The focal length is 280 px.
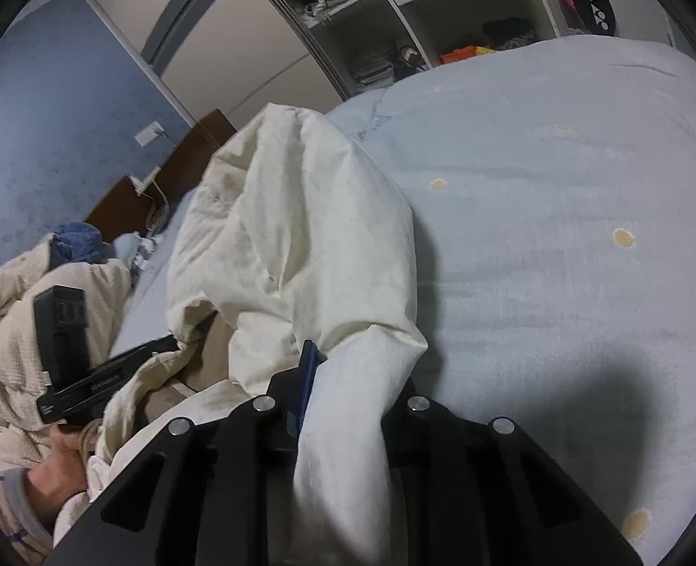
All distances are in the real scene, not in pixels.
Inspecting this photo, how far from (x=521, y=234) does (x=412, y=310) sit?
2.30 inches

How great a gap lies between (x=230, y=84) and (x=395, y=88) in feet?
3.65

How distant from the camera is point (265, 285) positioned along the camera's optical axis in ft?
0.45

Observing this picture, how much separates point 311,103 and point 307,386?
119.2 centimetres

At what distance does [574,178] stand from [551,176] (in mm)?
13

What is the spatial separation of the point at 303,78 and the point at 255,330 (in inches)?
44.72

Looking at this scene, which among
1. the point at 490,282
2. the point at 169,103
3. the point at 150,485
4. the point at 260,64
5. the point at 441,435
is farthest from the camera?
the point at 169,103

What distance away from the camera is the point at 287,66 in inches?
33.89

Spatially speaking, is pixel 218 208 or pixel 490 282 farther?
pixel 218 208

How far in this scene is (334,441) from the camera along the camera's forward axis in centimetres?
6.8

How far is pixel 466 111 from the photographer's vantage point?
0.632ft

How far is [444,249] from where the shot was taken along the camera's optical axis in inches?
4.78

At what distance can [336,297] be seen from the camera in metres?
0.11

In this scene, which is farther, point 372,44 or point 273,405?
point 372,44

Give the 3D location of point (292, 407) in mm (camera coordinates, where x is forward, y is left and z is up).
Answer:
(80, 17, -38)

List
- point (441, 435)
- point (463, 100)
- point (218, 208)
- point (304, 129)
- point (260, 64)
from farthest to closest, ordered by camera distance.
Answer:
point (260, 64) → point (463, 100) → point (218, 208) → point (304, 129) → point (441, 435)

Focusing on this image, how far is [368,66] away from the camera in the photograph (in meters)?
1.03

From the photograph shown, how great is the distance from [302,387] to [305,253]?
5.7 centimetres

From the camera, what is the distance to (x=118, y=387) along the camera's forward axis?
157mm

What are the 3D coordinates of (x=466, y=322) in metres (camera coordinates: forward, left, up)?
(0.095, -0.043, -0.014)

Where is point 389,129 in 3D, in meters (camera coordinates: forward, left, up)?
(0.250, -0.042, 0.153)

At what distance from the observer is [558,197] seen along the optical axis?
100 millimetres

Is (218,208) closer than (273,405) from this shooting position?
No
